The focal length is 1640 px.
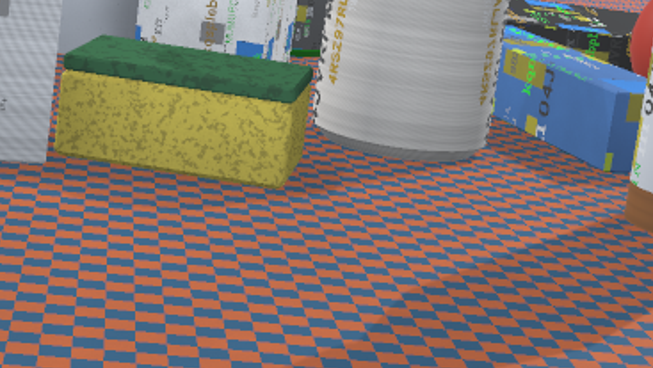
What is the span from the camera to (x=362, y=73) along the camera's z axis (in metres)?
0.682

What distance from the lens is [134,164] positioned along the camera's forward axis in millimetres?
612

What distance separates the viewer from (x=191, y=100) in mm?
603

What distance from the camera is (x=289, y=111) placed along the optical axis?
600 millimetres

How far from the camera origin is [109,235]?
0.521m

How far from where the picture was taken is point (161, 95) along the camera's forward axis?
1.982 feet

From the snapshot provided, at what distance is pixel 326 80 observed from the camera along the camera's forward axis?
2.291ft
